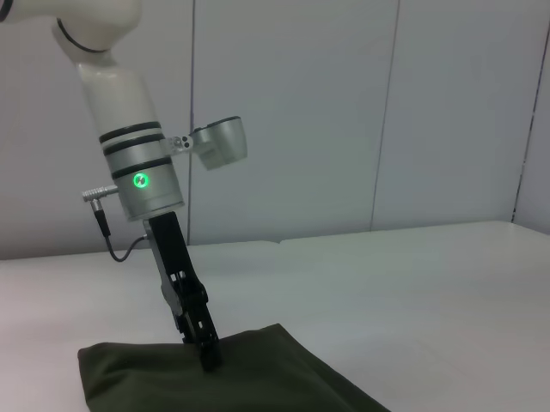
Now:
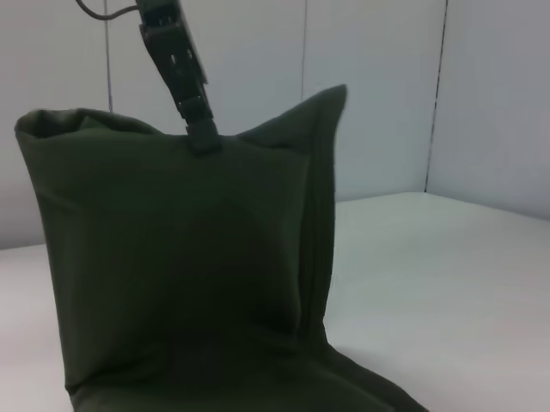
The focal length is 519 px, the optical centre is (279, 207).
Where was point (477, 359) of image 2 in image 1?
out of view
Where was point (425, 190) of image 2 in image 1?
[512, 219]
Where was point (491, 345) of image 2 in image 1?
out of view
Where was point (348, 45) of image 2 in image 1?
[439, 64]
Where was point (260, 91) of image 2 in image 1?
[341, 109]
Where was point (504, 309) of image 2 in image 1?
out of view
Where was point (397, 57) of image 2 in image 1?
[492, 78]
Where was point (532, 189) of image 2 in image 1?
out of view
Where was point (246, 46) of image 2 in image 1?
[330, 64]
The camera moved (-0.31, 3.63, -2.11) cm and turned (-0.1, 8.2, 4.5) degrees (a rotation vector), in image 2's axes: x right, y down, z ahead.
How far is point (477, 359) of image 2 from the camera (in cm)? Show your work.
In image 1: out of view, so can't triangulate
Depth: about 50.5 cm
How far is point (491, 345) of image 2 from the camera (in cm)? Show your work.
In image 1: out of view, so can't triangulate
Depth: about 53.4 cm
